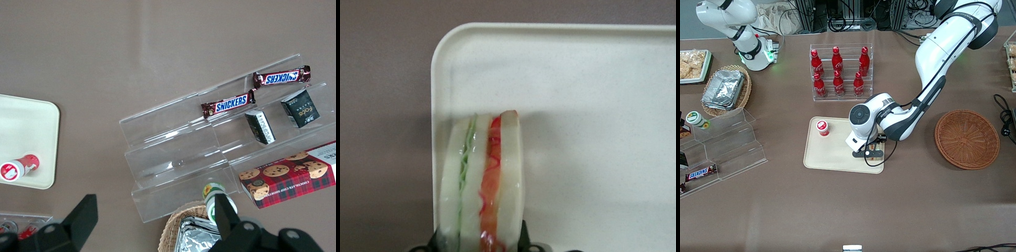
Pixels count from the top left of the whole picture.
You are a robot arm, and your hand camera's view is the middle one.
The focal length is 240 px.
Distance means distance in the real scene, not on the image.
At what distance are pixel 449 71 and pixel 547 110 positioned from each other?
0.275 feet

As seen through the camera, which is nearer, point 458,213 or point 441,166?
point 458,213

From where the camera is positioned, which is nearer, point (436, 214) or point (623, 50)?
point (623, 50)

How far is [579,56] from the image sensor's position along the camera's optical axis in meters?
0.175

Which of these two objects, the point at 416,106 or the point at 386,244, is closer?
the point at 416,106

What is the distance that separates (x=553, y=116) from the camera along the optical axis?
184mm

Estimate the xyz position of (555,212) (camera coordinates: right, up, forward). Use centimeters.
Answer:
(4.0, -7.1, 19.3)

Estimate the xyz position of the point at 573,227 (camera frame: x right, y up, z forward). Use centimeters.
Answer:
(5.4, -8.4, 19.2)

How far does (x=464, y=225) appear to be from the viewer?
0.122 m

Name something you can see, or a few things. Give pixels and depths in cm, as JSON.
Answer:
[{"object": "sandwich", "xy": [482, 188], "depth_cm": 13.0}, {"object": "tray", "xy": [611, 107], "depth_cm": 17.5}]

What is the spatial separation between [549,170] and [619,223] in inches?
2.76

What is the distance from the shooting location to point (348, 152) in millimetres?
225

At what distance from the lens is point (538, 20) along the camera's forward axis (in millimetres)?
178

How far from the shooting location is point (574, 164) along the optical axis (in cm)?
18.5

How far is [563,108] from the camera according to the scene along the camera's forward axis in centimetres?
18.1

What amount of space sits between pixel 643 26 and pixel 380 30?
204 mm

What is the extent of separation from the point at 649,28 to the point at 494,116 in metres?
0.127

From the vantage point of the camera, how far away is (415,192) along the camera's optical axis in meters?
0.217
